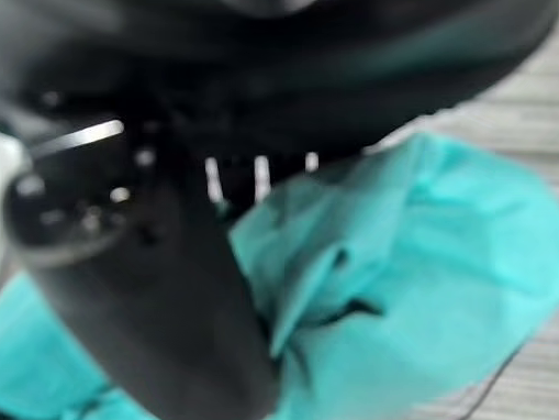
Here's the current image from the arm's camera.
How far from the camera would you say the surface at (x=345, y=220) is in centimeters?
That's 9.0 cm.
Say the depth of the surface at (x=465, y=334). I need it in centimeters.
Approximately 9.8 cm.
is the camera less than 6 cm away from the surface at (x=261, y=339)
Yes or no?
No
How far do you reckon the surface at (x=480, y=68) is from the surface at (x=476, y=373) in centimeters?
They're about 9.0 cm apart.
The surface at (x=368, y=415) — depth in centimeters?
Estimated at 10.0 cm.
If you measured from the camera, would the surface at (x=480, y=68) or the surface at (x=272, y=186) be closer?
The surface at (x=480, y=68), by the look of it.
